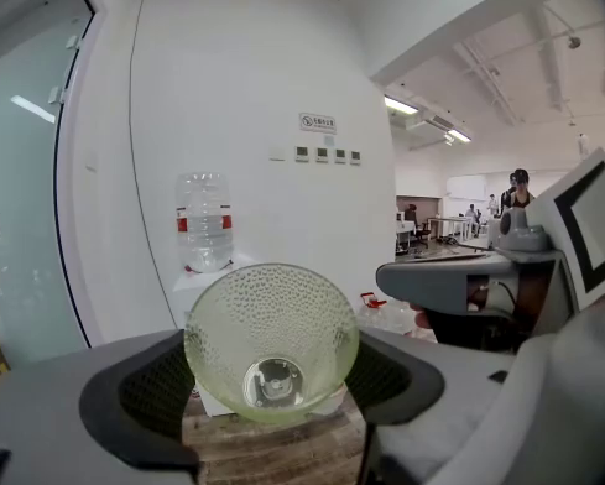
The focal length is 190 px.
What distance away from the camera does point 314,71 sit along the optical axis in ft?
3.437

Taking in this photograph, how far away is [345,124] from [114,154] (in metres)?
1.477

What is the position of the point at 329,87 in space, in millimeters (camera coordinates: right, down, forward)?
(236, -1103, 1110)

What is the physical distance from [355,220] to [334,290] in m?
1.292

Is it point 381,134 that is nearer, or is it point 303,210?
point 303,210

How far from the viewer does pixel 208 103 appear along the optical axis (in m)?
0.806

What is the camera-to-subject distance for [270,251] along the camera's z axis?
1.095m

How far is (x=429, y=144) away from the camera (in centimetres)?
490.3

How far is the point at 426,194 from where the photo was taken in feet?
17.836

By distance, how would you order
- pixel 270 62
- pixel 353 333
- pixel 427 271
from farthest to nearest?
pixel 270 62 > pixel 427 271 > pixel 353 333

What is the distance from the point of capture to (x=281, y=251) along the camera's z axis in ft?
3.688

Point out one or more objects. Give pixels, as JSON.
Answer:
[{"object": "clear bottle", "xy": [203, 222]}, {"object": "cup", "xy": [272, 340]}]

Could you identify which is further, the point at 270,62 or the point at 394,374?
the point at 270,62

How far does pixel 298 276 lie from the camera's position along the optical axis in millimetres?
105

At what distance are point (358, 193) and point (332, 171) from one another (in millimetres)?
258

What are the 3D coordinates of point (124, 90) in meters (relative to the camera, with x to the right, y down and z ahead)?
(-0.967, -0.872, 0.566)

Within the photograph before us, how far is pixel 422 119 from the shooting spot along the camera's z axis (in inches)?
135.24

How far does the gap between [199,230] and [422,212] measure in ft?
21.681
